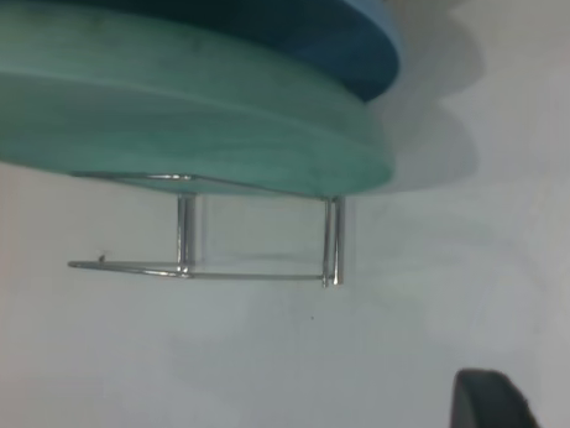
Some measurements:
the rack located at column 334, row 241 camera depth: 14.1 in
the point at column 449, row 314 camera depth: 13.1 in
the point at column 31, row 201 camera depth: 17.7 in
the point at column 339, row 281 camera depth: 14.0 in
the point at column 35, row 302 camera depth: 17.5 in
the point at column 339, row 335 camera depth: 14.0 in
